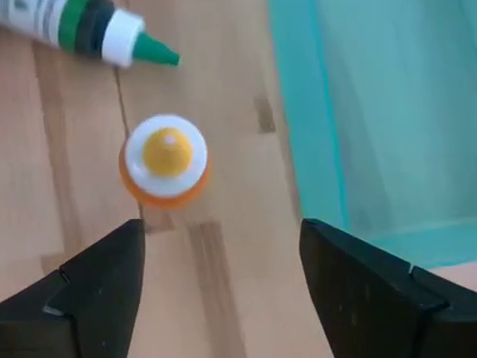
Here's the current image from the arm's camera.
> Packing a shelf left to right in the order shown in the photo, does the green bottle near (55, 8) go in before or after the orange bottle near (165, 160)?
Before.
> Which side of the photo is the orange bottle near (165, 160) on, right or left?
Left.
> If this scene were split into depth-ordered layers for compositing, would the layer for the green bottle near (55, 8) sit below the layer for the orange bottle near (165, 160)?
Yes.
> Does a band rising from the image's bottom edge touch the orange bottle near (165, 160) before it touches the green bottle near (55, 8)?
Yes.
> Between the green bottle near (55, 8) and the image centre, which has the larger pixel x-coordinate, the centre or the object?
The centre.
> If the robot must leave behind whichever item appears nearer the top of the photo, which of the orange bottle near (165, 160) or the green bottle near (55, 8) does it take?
The orange bottle.
